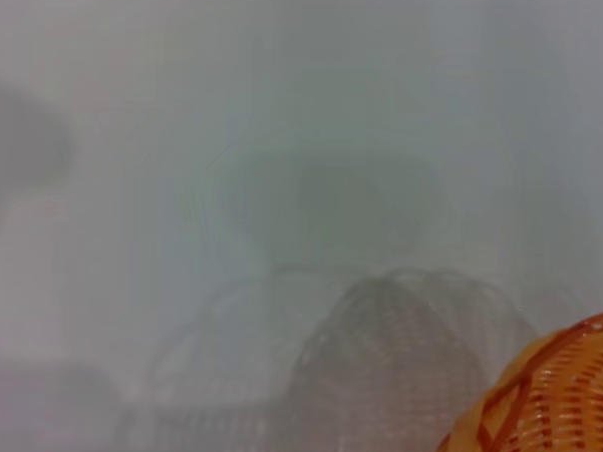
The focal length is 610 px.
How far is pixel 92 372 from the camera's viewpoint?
194 millimetres

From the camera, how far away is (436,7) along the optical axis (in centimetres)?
34.1

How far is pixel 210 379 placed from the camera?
21.6 centimetres

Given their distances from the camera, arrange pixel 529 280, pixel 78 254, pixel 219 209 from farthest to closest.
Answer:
1. pixel 529 280
2. pixel 219 209
3. pixel 78 254

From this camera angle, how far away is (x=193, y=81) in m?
0.238

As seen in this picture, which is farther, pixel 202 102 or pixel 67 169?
pixel 202 102

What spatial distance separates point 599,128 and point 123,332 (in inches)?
13.94

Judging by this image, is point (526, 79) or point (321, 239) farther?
point (526, 79)

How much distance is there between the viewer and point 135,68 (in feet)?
0.738

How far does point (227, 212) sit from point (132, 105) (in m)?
0.052

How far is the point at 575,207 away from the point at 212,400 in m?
0.269

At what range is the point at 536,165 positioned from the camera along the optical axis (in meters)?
0.366

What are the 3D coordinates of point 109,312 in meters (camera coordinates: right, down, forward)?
(-0.063, 0.028, 0.201)

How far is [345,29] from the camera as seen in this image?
0.966ft

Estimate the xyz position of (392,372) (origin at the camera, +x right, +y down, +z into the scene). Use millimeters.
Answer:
(40, 64, 267)

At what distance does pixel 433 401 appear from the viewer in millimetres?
278

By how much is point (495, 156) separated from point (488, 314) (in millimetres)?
90
